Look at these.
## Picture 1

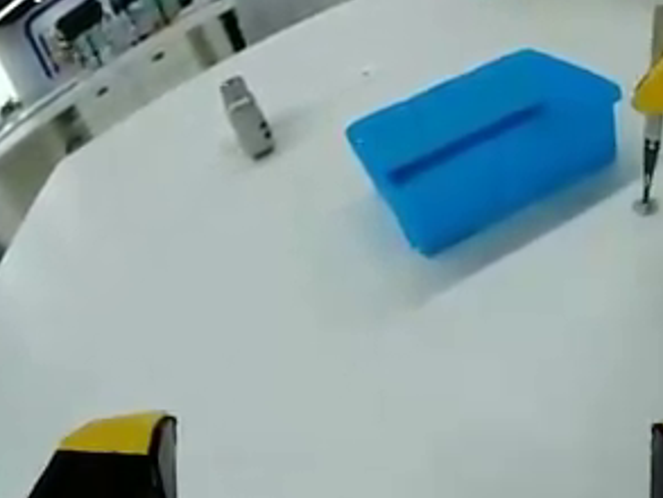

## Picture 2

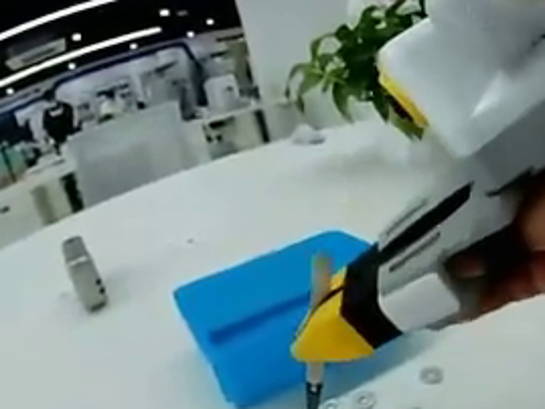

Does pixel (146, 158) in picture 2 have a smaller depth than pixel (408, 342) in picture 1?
no
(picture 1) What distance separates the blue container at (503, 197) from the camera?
roughly 28.0 cm
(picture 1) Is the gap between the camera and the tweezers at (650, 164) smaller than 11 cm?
no
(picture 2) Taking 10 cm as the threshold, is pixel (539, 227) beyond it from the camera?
yes
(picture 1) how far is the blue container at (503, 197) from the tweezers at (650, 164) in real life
roughly 9.4 cm
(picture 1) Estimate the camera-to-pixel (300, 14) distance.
roughly 150.3 cm
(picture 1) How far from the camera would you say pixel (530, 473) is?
roughly 17.6 cm
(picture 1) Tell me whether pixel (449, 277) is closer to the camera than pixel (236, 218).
yes
